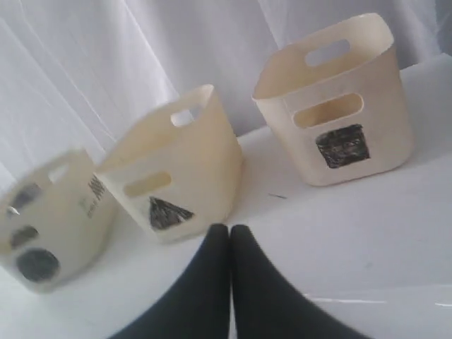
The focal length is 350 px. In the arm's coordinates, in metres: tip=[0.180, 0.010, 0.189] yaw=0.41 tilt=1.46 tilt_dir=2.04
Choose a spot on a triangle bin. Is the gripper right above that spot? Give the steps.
Triangle bin: pixel (176, 176)
Going straight down, the gripper lands: below the picture
Error right in the picture: about -0.140 m
Error up in the picture: about 0.351 m
Picture right, in the arm's axes = (cos(yaw), sin(yaw)) = (cos(0.41), sin(0.41)) = (0.917, 0.399)
Picture up, in the arm's axes = (-sin(yaw), cos(yaw)) = (-0.399, 0.917)
Move = error right * picture right + error up * picture up = -0.140 * (0.917, 0.399) + 0.351 * (-0.399, 0.917) = (-0.268, 0.266) m
New position = tip + move = (0.180, 0.010) + (-0.268, 0.266) = (-0.088, 0.276) m
Distance to move = sqrt((-0.268)^2 + 0.266^2) = 0.378 m
Lined up (within 0.02 m)? 0.378 >= 0.02, so no
